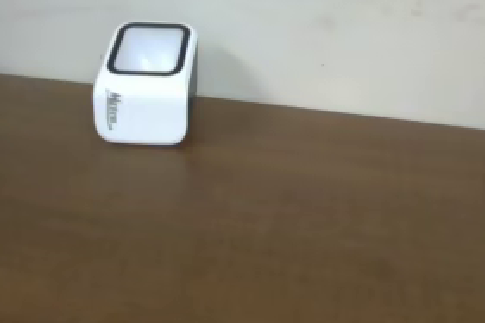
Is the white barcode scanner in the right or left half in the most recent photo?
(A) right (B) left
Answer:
B
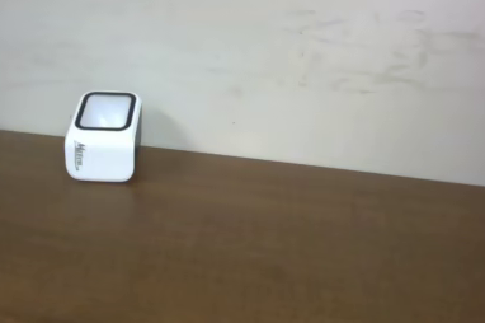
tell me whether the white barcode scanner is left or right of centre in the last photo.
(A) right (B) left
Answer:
B
